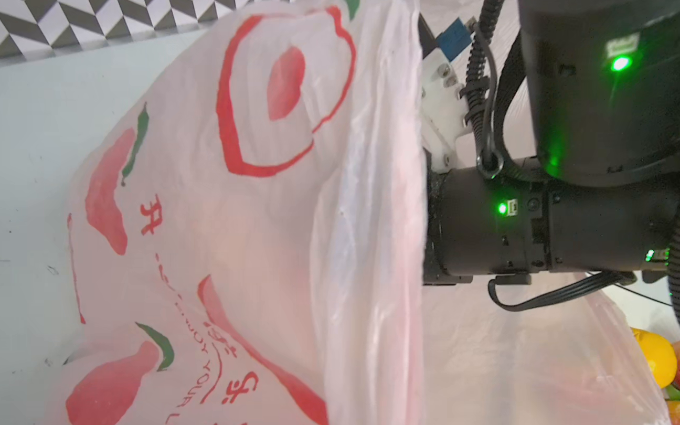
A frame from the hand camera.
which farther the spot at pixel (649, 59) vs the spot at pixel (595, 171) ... spot at pixel (595, 171)
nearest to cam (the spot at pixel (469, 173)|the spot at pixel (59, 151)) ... spot at pixel (469, 173)
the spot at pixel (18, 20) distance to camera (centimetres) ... 38.6
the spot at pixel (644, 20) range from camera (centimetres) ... 9.4
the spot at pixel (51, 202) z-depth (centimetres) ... 31.1
